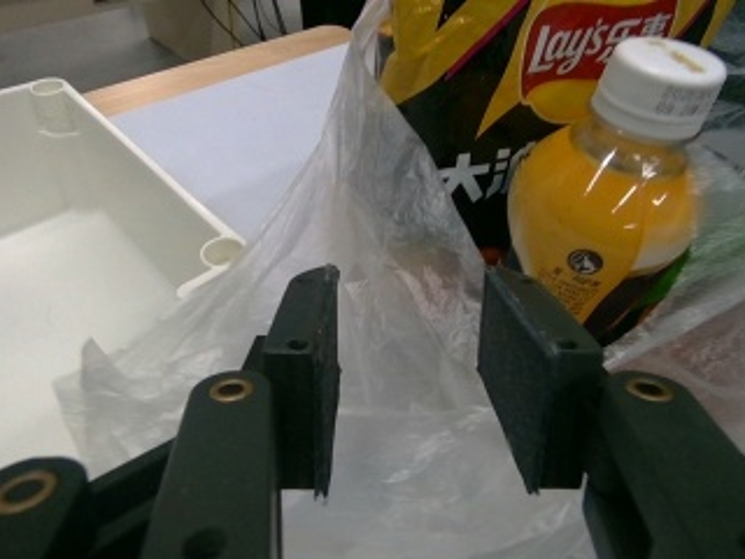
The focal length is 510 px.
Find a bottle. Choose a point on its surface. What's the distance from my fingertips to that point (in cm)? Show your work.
Where the fingertips would meet: pixel (402, 312), depth ~ 11.4 cm
Bottle: pixel (604, 203), depth ~ 15.2 cm
Ahead = object depth - fingertip depth = 15.2 - 11.4 = 3.8 cm
Right of the fingertips ~ 6.4 cm
Down from the fingertips ~ -3.0 cm
Total distance = sqrt(ahead**2 + right**2 + down**2) = sqrt(3.8**2 + 6.4**2 + (-3.0)**2) = 8.0 cm
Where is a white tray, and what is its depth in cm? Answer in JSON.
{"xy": [40, 243], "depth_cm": 29.7}
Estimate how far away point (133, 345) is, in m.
0.250
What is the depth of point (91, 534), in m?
0.058
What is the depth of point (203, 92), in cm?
43.9
